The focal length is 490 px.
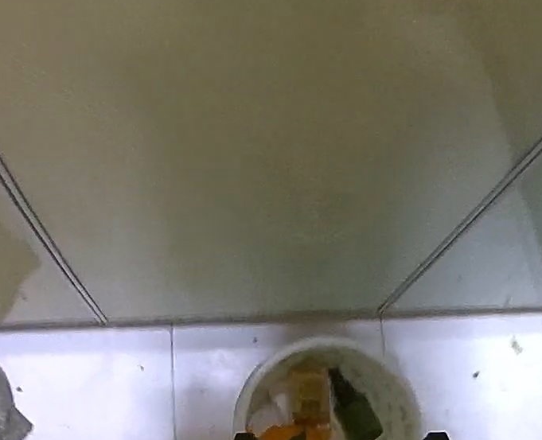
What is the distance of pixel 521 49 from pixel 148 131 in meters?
0.214

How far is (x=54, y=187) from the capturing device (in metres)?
0.326

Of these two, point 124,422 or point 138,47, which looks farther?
point 124,422

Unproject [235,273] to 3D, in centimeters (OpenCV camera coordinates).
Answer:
(-3.6, 5.3, 49.6)

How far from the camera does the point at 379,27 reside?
22.3 centimetres

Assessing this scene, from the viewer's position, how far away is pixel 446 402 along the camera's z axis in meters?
0.591

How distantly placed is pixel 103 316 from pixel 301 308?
24.8cm

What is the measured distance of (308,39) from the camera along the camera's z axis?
0.229 meters

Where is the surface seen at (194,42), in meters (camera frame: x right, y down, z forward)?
(-0.038, -0.087, 0.226)

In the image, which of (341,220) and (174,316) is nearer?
(341,220)

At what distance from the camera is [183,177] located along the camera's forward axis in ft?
1.101

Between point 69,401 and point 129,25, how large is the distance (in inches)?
19.63

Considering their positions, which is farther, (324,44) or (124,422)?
(124,422)

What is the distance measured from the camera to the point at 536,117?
281 millimetres

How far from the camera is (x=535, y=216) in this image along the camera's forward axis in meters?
0.402

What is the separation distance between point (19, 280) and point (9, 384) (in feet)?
0.628

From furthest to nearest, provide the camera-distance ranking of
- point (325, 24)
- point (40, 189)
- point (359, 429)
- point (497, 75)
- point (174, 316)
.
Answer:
1. point (174, 316)
2. point (359, 429)
3. point (40, 189)
4. point (497, 75)
5. point (325, 24)

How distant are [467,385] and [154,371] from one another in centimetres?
42.0

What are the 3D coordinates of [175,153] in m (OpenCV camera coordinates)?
(-0.061, -0.044, 0.311)

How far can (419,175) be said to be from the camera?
1.151ft

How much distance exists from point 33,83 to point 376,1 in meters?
0.174

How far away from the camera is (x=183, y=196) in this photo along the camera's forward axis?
35.7cm

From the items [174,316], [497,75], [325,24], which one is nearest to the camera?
[325,24]
